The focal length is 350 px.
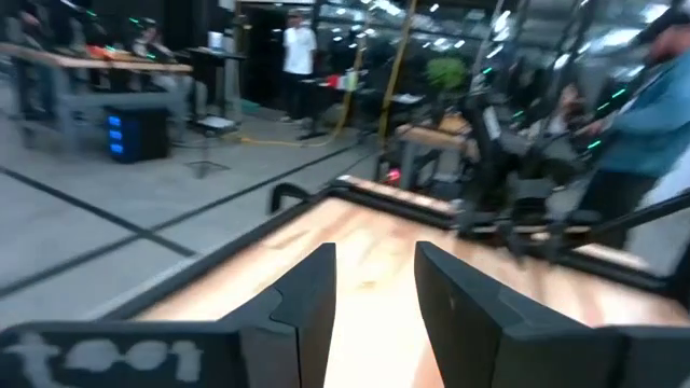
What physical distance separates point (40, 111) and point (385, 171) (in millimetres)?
3263

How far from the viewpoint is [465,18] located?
3180 mm

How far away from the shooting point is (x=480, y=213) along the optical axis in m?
0.745

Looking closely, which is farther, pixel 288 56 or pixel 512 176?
pixel 288 56

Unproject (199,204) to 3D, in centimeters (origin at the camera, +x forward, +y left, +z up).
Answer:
(266.1, 113.0, -4.3)

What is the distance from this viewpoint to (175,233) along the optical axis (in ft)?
7.437

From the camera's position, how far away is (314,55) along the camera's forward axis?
489.9cm

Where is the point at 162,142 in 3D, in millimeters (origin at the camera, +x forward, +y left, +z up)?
(3446, 1843, 555)

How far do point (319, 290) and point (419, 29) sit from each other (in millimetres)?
3890

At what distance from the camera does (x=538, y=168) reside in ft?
1.917

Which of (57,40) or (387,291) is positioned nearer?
(387,291)

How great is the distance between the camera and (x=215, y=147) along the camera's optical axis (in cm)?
406.9

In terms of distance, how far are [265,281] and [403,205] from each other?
0.455m

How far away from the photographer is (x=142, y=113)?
320.6cm

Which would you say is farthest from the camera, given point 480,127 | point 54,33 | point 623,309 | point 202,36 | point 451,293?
point 202,36

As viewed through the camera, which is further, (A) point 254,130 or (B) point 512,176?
(A) point 254,130

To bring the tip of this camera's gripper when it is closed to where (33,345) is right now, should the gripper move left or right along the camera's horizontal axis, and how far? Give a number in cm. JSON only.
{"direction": "left", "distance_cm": 4.3}

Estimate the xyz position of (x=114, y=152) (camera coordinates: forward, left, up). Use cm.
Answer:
(316.8, 213.4, 42.3)

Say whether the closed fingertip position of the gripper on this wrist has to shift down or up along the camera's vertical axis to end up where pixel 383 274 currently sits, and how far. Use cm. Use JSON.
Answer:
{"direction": "down", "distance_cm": 11.1}

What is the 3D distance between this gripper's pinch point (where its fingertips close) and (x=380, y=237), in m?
0.624

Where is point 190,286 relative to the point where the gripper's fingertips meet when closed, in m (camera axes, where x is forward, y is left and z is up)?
(0.390, 0.237, -0.107)

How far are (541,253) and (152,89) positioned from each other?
389.4 cm

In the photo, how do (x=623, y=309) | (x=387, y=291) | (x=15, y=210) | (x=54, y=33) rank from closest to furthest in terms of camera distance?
(x=387, y=291)
(x=623, y=309)
(x=15, y=210)
(x=54, y=33)

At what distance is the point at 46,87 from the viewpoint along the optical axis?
10.057 ft

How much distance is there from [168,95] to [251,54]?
207.0cm

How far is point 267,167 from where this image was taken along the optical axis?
3639 mm

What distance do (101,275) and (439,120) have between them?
2.013 metres
